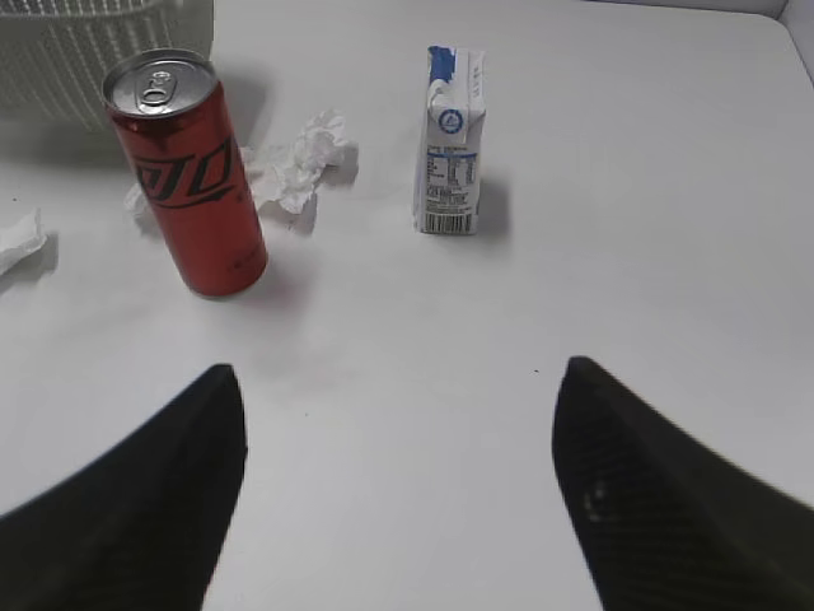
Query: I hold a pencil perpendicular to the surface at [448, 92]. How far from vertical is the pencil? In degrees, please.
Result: 9
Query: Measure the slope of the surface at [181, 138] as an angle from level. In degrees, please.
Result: 87
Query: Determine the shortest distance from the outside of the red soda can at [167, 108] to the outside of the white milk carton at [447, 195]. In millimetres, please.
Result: 100
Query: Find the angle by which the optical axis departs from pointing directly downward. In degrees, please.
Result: 36
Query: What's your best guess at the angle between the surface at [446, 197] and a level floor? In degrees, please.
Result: 89
